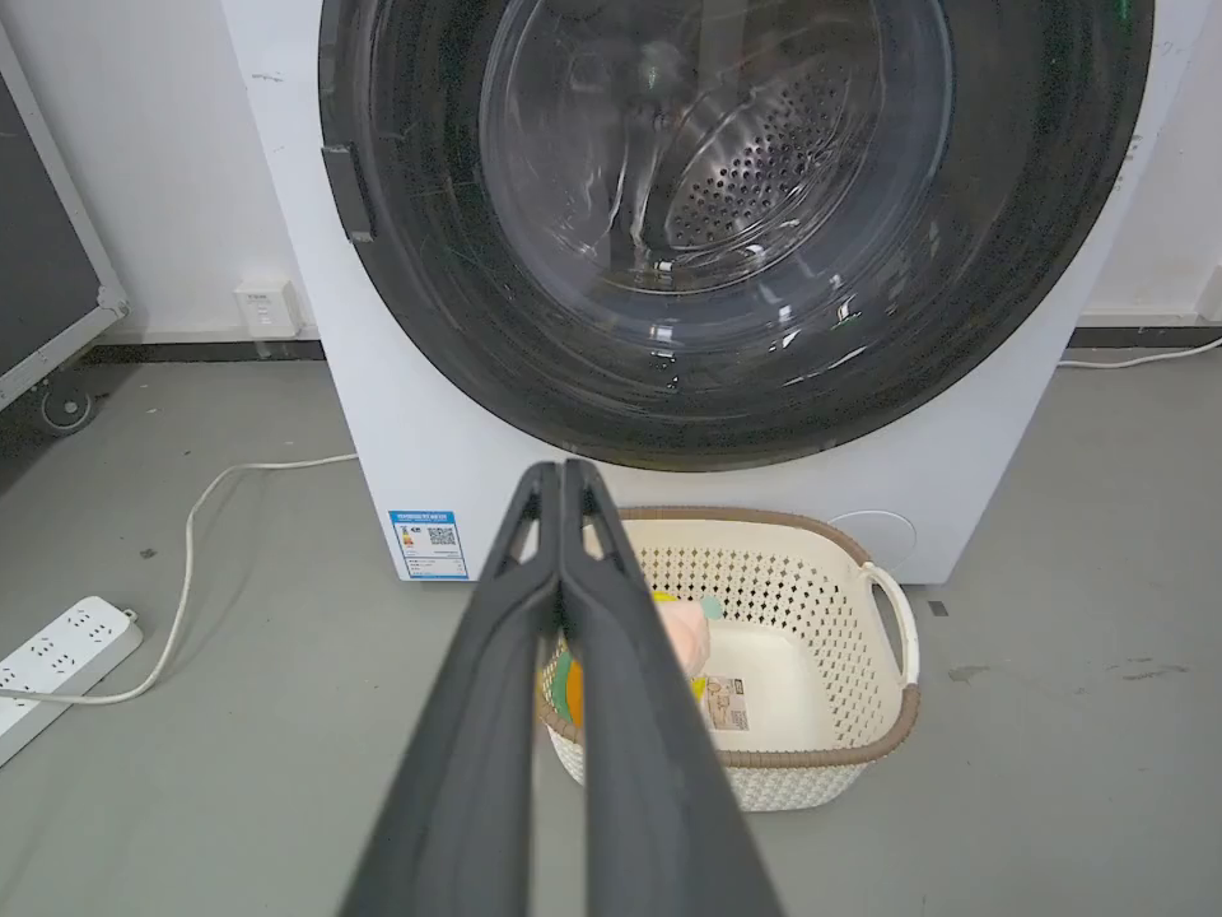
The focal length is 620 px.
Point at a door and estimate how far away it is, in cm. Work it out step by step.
Location: (404, 279)
Endpoints: (349, 236), (1087, 236)
Size in the image = 1087 - 349 = 738 px
Physical size ≈ 48.2 cm
Distance from the camera = focal length · physical size / size in the image = 620 · 48.2 / 738 = 40.5 cm
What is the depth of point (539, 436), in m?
0.517
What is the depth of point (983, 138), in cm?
37.5
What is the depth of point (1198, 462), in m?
0.824
